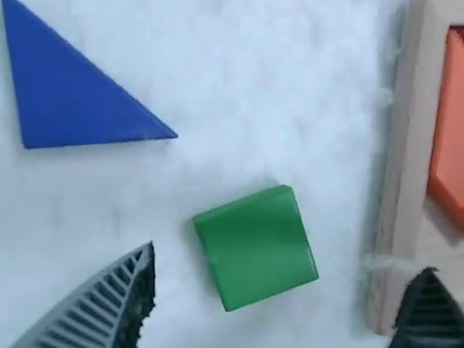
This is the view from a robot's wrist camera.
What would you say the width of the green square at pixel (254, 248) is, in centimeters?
Just about 3.6 centimeters.
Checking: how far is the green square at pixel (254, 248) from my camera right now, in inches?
Depth: 5.5 inches.
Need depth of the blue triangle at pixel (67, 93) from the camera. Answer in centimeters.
Its depth is about 12.6 centimeters.
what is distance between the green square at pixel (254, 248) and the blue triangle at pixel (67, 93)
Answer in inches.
approx 3.2 inches
